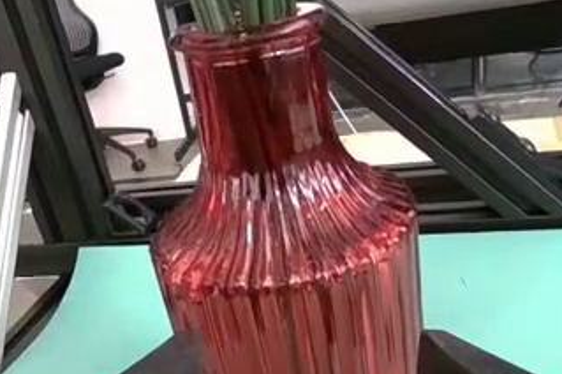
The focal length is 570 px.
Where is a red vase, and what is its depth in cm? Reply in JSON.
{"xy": [284, 247], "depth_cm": 10.6}
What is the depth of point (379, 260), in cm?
10.8
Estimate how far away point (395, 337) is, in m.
0.117
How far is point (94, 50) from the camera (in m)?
2.983
